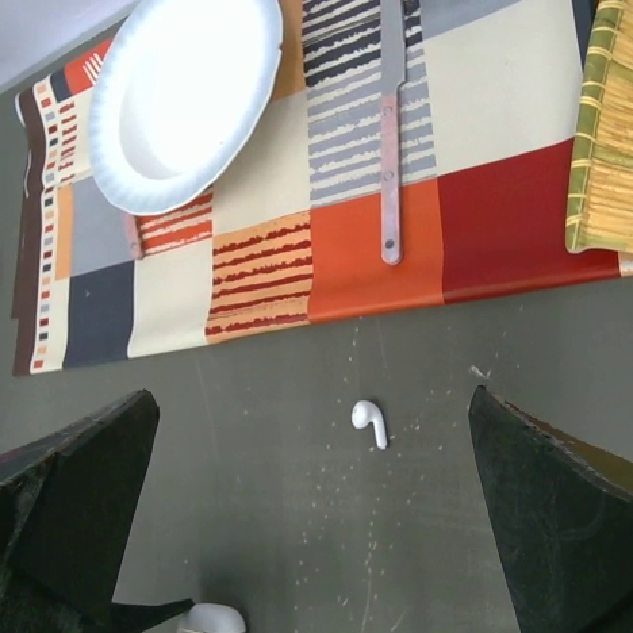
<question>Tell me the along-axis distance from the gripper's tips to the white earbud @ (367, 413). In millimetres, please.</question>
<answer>Approximately 89 millimetres</answer>
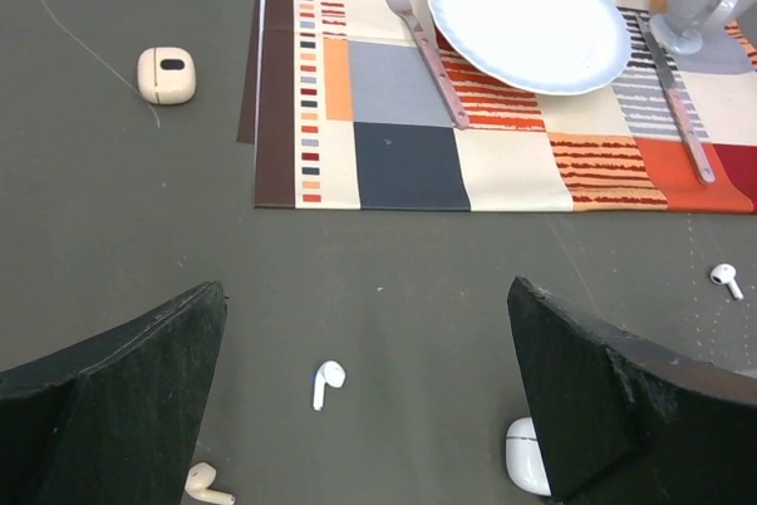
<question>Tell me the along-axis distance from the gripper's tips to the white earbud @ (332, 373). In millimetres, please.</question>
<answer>Approximately 53 millimetres</answer>
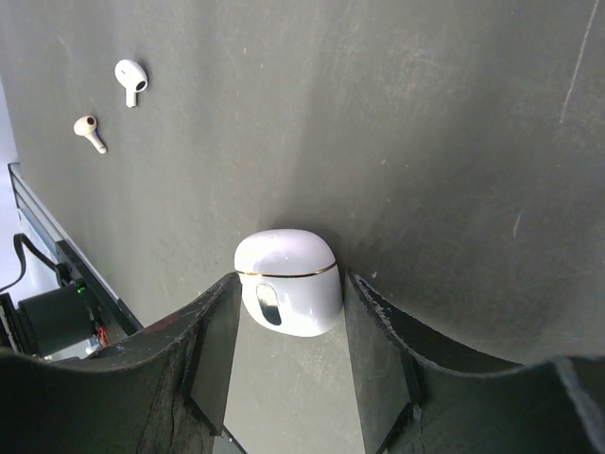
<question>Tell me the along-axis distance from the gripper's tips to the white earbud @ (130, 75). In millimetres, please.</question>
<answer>Approximately 125 millimetres</answer>
